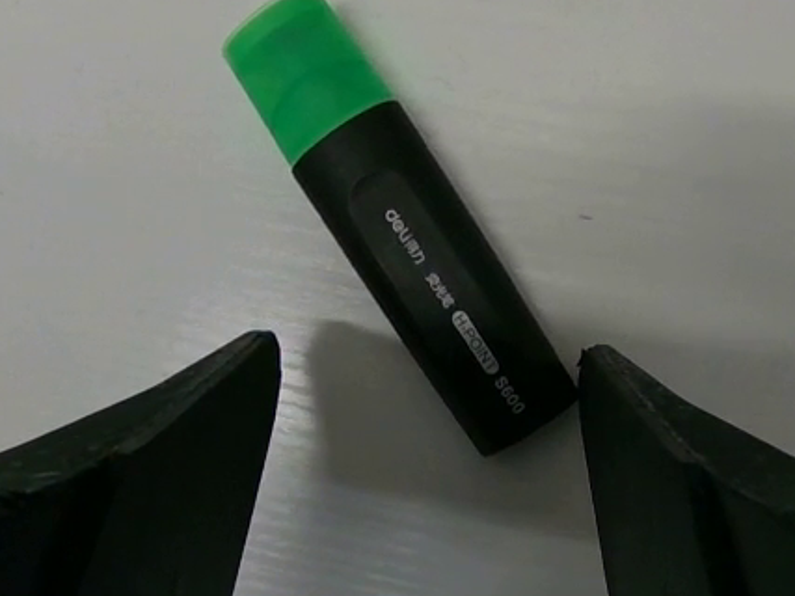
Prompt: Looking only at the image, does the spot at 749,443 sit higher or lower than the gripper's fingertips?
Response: lower

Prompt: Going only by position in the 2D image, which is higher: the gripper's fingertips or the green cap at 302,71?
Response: the green cap at 302,71

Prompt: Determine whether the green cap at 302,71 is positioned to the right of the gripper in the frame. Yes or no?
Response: no

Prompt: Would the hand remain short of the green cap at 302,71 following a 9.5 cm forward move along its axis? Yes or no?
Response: no

